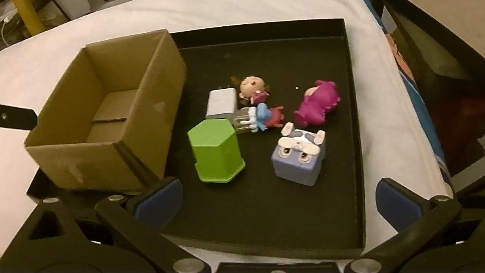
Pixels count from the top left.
**Is there a black tray in this image? Write 1 for yes and 0 for no.**
1

**Find a white block and give the pixel.**
(221, 103)

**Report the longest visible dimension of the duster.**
not visible

**Can the camera see the small doll right now? Write 1 for yes and 0 for no.**
1

**how long the green hexagonal container is?**
7.0 cm

